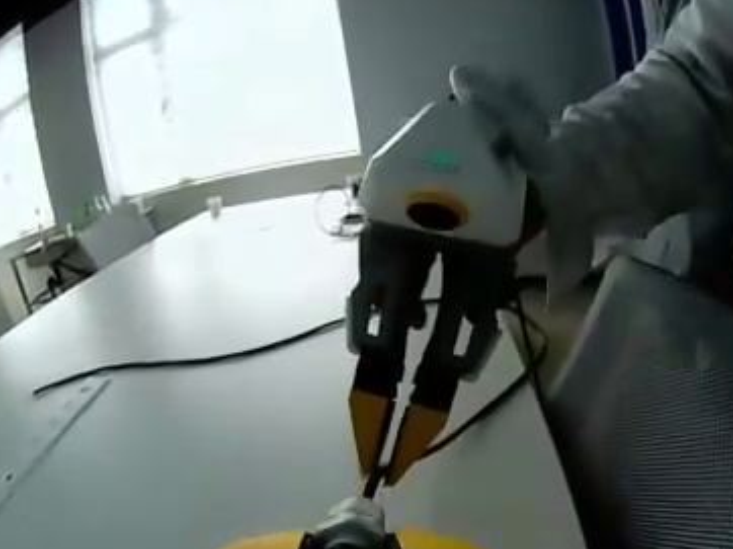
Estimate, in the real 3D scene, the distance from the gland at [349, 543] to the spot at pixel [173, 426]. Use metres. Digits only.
0.400
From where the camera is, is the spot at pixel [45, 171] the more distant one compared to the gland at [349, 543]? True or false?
true
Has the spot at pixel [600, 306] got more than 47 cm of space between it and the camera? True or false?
false
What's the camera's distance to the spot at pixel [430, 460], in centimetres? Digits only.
34.1
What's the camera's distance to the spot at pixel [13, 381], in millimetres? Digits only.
584
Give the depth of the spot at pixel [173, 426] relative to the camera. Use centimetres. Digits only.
42.5
